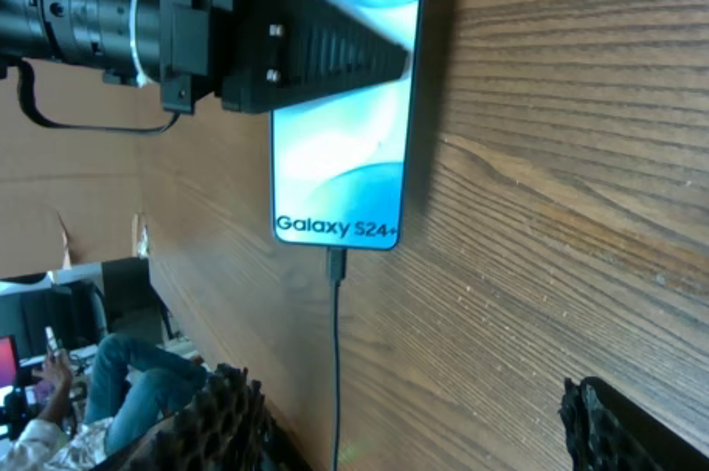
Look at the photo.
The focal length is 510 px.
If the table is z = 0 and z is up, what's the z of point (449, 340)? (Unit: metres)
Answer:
About 0.000 metres
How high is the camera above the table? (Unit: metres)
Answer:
About 0.210 metres
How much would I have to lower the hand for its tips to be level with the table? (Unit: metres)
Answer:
About 0.153 metres
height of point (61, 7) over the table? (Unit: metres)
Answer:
About 0.169 metres
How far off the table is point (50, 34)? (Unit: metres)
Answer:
About 0.173 metres
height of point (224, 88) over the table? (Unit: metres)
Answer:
About 0.113 metres
